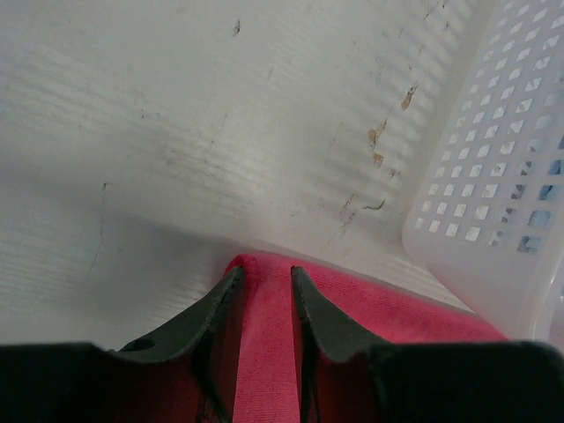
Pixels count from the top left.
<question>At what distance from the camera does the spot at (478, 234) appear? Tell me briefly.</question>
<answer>From the lens, the spot at (478, 234) is about 14.8 cm away.</answer>
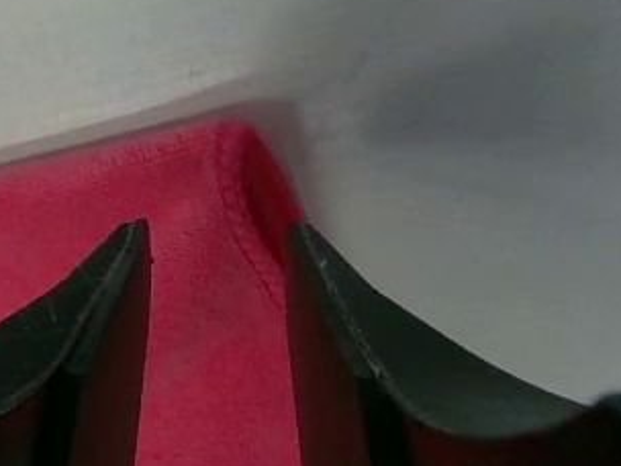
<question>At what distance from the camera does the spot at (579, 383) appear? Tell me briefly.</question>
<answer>From the lens, the spot at (579, 383) is about 18.7 cm away.</answer>
